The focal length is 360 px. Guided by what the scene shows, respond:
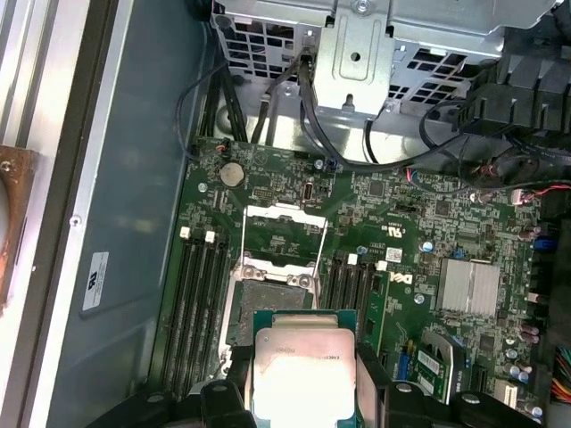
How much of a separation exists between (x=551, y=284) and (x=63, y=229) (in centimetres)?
33.3

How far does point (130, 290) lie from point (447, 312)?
24.7cm

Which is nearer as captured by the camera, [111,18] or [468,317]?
[111,18]

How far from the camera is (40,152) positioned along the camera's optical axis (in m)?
0.324

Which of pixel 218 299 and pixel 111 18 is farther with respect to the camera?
pixel 218 299

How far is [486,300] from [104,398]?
0.945 feet

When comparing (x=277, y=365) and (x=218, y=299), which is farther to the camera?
(x=218, y=299)

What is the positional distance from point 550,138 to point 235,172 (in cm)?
23.1

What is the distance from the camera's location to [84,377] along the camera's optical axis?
19.0 centimetres

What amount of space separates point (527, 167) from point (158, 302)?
1.077 feet

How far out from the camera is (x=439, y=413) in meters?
0.105

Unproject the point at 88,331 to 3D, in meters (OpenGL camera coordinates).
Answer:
(-0.104, -0.060, -0.187)

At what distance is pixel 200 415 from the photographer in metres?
0.100

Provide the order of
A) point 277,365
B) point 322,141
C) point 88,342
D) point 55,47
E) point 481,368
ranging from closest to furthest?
point 277,365, point 88,342, point 322,141, point 481,368, point 55,47

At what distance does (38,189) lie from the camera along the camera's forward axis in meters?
0.321

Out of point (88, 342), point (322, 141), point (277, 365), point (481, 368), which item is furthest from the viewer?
point (481, 368)

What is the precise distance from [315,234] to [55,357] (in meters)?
0.200

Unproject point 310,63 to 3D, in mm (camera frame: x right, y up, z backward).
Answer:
(19, 107, -245)

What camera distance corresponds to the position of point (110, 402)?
235mm

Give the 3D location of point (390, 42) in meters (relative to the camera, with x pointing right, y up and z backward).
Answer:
(0.069, 0.113, -0.227)

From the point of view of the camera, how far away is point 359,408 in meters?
0.138

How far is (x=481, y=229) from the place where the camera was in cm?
29.9

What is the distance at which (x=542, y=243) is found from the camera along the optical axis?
290mm
